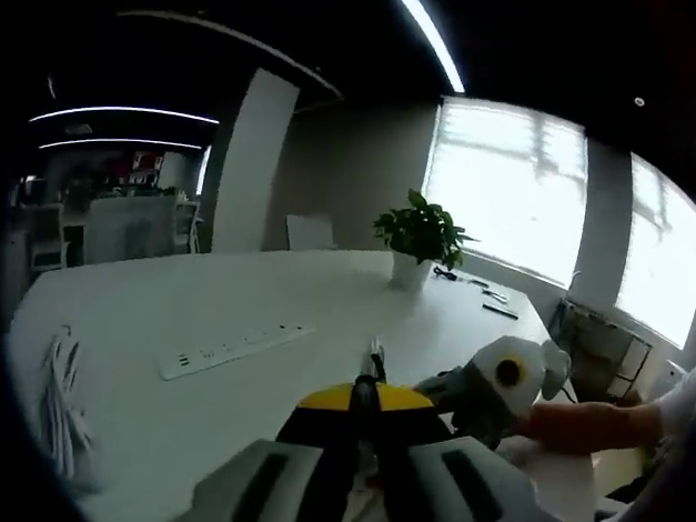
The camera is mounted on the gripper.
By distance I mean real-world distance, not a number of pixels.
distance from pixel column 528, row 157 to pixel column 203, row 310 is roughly 2.61 m
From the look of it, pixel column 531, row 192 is 1.63 m from the camera.
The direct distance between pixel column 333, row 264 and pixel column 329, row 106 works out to 2.86 m.
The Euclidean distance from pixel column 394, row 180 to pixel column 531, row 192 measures 1.42 m.
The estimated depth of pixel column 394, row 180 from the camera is 2.37 m.
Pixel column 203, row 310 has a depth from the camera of 0.42 m.
